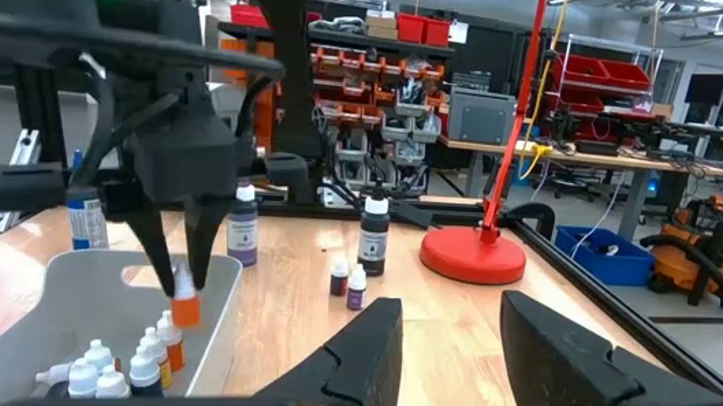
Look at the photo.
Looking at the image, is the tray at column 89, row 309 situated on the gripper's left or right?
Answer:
To bring the tool in line with the tray at column 89, row 309, nudge it left.
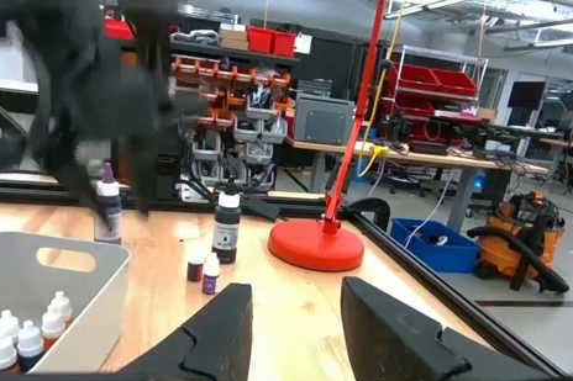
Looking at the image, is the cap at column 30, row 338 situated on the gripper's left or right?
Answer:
To bring the tool in line with the cap at column 30, row 338, nudge it left.
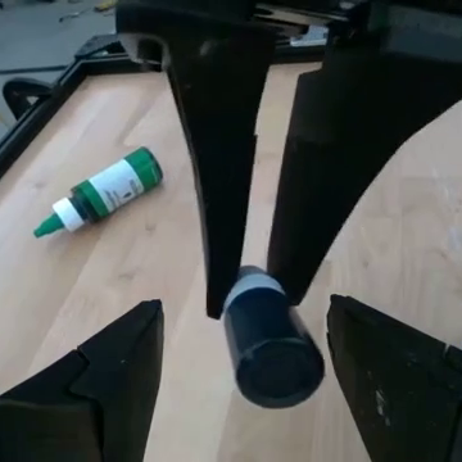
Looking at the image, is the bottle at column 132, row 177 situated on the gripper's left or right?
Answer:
To bring the tool in line with the bottle at column 132, row 177, nudge it left.
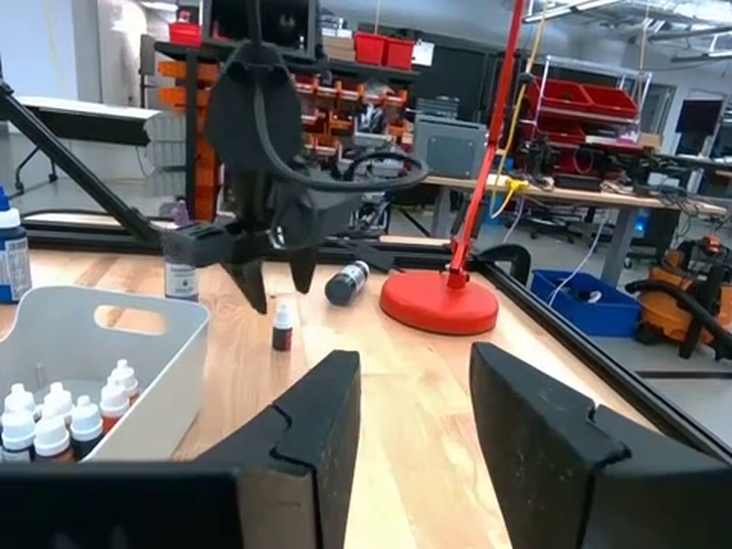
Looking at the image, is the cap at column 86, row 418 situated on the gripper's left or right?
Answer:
To bring the tool in line with the cap at column 86, row 418, nudge it left.
